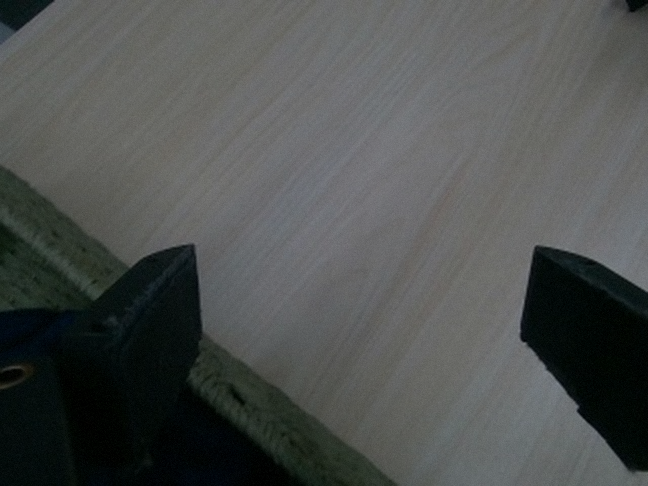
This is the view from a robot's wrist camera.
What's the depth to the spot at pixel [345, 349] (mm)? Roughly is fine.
261 millimetres

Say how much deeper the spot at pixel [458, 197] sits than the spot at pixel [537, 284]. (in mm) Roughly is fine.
197 millimetres

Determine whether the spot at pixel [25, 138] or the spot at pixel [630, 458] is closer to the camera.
the spot at pixel [630, 458]

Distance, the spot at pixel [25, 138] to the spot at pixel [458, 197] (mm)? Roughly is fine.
325 millimetres

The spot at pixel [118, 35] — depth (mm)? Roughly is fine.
367 millimetres

